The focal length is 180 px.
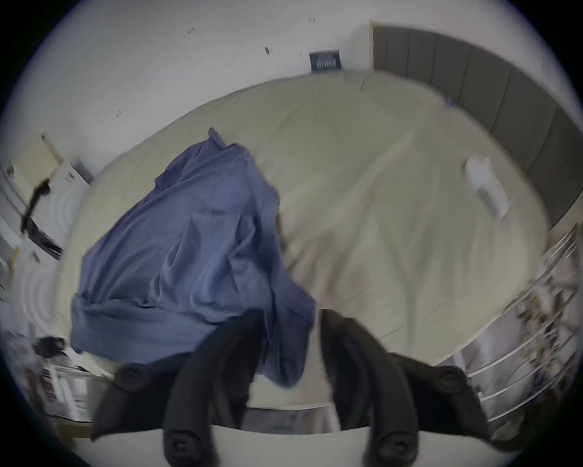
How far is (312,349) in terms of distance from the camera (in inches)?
6.58

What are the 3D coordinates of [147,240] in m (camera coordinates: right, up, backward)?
(-0.290, -0.013, -0.283)

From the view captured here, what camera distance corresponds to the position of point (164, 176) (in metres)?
0.361

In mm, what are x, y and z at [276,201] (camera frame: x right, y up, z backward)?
(-23, 49, -264)

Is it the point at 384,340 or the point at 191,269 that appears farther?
the point at 191,269

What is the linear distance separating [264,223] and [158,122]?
114.0 cm

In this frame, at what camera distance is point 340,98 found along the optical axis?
0.420 metres

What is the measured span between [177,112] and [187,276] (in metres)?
1.069

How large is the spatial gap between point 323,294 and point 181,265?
0.203 metres

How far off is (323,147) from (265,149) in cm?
11.9

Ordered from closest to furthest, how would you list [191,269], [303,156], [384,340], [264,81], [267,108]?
1. [384,340]
2. [191,269]
3. [303,156]
4. [267,108]
5. [264,81]

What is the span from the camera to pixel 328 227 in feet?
0.764

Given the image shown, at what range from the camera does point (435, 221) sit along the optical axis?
0.208 metres

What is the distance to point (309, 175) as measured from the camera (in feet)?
0.927

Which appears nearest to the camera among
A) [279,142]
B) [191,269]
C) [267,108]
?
[191,269]

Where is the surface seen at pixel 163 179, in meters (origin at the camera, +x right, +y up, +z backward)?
(-0.320, 0.134, -0.358)

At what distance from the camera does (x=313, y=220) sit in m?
0.241

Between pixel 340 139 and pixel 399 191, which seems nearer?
pixel 399 191

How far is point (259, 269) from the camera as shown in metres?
0.207

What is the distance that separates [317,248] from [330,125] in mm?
295

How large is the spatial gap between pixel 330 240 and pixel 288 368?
159 millimetres

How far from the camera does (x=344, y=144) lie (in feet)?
1.009

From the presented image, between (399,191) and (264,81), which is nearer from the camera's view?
(399,191)
